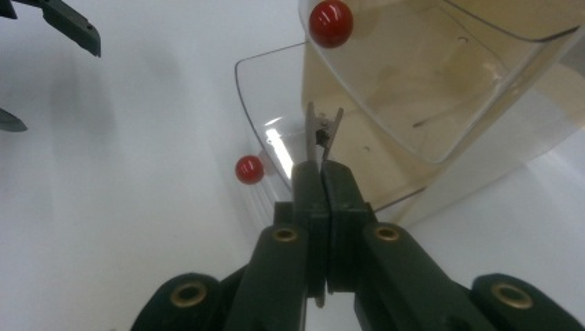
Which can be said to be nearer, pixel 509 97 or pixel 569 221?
pixel 509 97

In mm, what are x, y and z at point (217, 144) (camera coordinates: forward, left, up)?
(253, 63, 18)

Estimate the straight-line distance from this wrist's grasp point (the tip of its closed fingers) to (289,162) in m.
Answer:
0.136

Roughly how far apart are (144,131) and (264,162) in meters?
0.144

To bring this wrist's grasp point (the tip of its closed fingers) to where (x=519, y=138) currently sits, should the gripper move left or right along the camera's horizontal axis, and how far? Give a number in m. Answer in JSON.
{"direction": "right", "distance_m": 0.101}

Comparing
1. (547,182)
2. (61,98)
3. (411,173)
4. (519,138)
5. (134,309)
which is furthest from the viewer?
(61,98)

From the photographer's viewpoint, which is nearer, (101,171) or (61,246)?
(61,246)

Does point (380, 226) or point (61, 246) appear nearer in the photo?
point (380, 226)

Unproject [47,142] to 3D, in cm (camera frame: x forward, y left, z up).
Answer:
(24.9, 20.4, 1.9)

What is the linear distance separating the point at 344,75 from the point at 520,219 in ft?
0.632

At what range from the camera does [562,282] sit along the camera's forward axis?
202 millimetres

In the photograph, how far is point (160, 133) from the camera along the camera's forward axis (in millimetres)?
257

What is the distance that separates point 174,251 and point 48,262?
8.3 cm

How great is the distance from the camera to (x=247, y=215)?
0.221 meters

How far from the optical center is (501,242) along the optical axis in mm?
215

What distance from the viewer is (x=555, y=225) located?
223 millimetres

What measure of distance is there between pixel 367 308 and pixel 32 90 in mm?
348

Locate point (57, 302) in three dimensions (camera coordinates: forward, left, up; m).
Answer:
(0.189, 0.149, -0.087)

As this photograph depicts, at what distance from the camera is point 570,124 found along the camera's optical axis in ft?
0.590

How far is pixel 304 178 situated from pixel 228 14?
31.9 centimetres

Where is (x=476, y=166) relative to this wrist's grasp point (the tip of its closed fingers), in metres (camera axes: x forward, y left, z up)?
(0.032, -0.081, 0.006)

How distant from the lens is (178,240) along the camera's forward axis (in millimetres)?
211

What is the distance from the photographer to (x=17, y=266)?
0.199 metres

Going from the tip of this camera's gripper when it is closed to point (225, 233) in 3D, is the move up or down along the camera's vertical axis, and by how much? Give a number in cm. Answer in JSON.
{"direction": "down", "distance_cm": 4.2}

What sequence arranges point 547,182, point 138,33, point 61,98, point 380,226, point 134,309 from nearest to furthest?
point 380,226
point 134,309
point 547,182
point 61,98
point 138,33

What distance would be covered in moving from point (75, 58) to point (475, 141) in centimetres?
35.7

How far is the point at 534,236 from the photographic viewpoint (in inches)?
8.58
